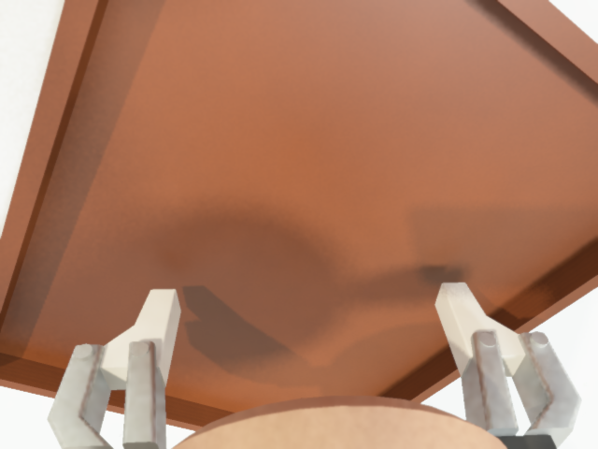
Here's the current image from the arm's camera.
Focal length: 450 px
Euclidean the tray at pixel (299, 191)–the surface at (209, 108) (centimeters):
3.5
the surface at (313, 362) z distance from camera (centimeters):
19.0
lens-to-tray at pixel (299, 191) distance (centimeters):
13.2
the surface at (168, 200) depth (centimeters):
13.2
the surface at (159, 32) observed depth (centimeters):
10.1
